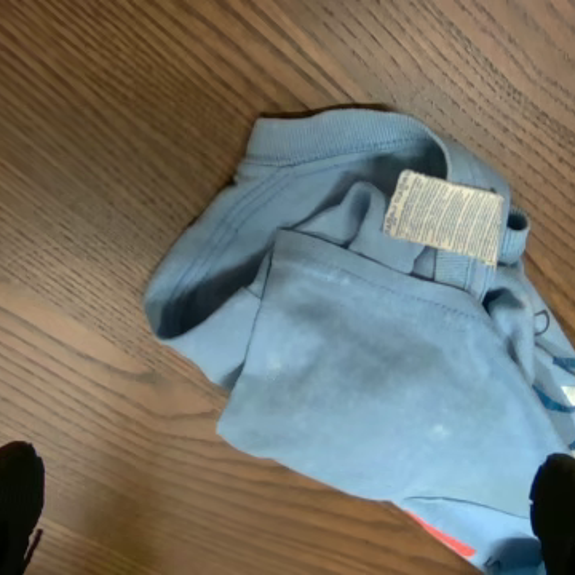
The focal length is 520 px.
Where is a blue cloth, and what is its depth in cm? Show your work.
Pixel: (387, 350)
Edges: (288, 465), (534, 289)
Size in pixels = sqrt((534 - 288)^2 + (465 - 289)^2) = 302 px
Actual size: about 13.6 cm
Distance = focal length * actual size / size in pixels = 520 * 13.6 / 302 = 23.4 cm
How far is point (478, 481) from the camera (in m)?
0.26
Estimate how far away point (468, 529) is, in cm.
29.8
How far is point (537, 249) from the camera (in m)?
0.24
